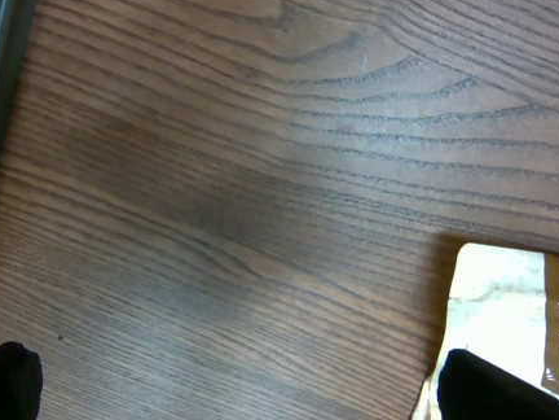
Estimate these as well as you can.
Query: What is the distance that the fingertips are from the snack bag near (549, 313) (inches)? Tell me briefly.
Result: 7.1 inches, roughly.
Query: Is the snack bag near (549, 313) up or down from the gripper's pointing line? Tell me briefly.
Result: You'd move down.
